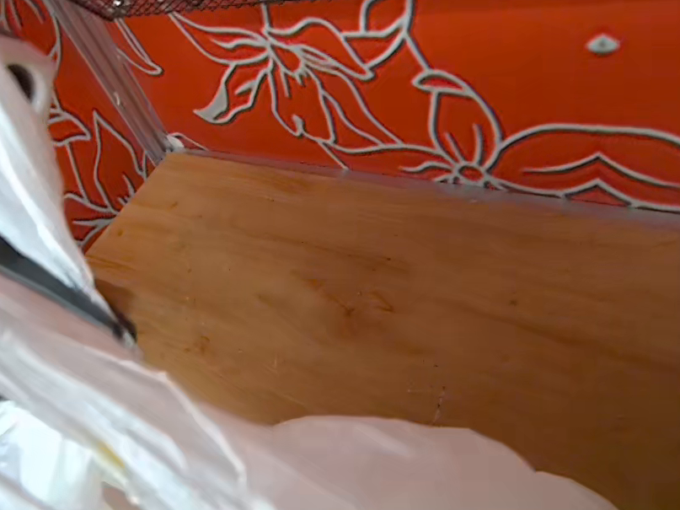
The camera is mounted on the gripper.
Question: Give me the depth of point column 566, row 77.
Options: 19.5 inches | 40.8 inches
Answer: 19.5 inches

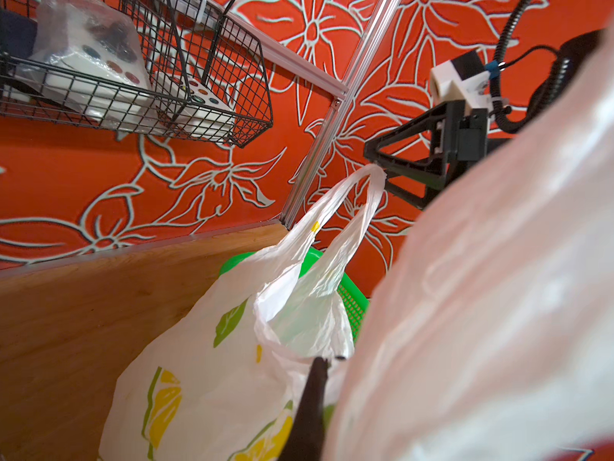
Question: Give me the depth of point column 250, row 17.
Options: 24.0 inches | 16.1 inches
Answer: 16.1 inches

